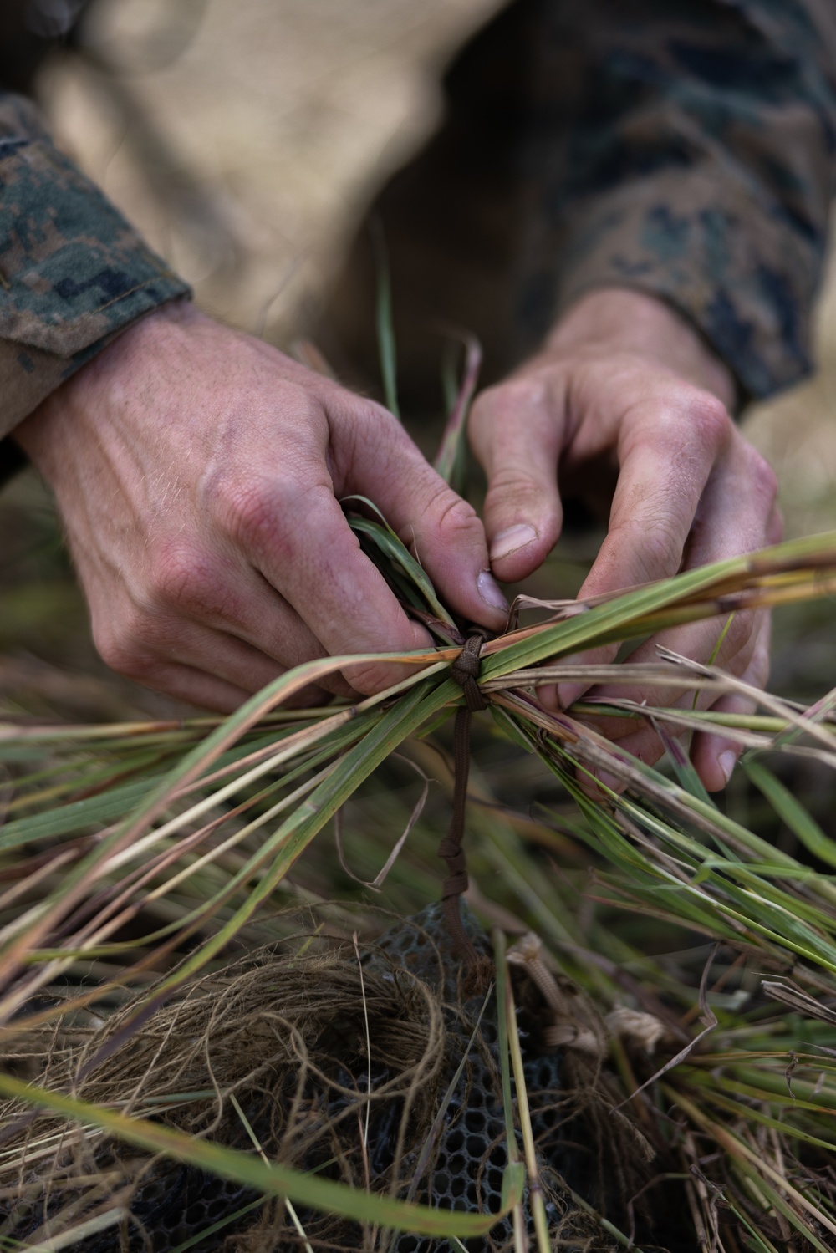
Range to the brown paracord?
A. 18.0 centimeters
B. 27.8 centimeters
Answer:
B
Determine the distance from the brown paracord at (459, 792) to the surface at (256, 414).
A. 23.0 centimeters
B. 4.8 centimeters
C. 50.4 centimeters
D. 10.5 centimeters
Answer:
D
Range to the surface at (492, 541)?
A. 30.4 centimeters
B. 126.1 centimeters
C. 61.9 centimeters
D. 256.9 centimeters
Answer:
A
